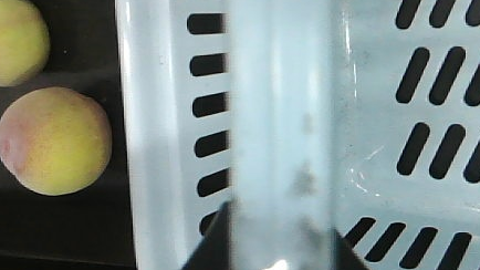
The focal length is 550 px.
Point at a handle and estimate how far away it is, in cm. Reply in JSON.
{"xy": [272, 27], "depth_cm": 7.1}
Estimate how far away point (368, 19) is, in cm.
30.5
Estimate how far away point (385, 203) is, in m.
0.314
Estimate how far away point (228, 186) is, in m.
0.238
